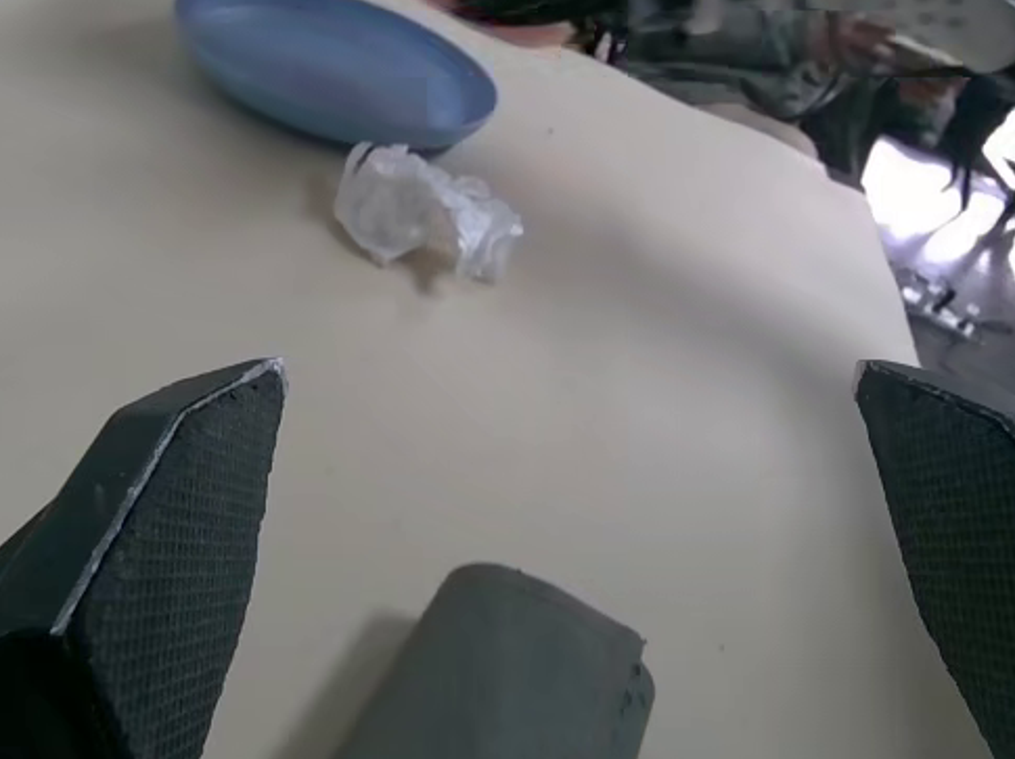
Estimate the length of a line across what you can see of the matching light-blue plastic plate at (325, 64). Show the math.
Actual span ≈ 18.1 cm
Endpoints: (174, 7), (482, 123)
Span in the image = √((482 − 174)² + (123 − 7)²) = 329 px
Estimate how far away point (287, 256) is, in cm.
34.8
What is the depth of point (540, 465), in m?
0.30
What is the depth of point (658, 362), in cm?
37.2
